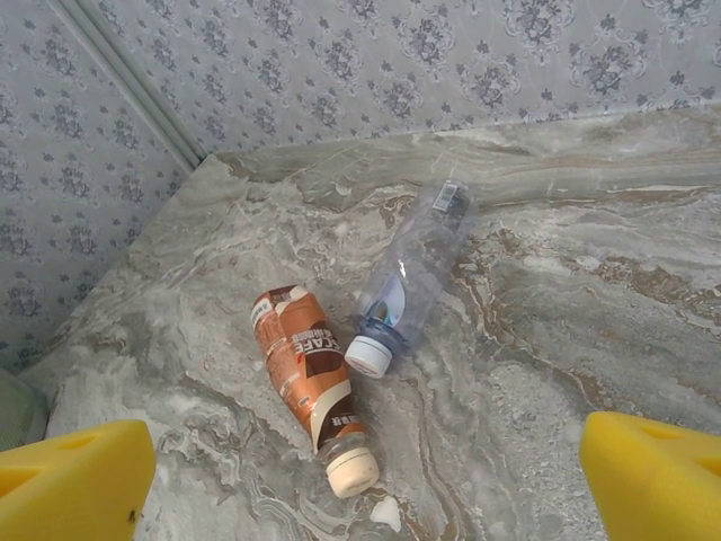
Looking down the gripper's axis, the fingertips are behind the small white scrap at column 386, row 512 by 0.117 m.
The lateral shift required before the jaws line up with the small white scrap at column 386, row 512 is 0.015 m right.
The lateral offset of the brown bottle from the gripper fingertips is 0.039 m left.
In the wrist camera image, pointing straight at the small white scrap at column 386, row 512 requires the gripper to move down.
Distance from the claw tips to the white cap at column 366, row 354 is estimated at 0.222 m.
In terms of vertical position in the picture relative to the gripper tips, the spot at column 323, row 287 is further up.
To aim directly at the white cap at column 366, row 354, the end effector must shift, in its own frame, down.
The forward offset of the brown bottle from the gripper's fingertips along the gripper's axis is 0.183 m.
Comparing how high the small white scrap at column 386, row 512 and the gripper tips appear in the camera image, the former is lower.
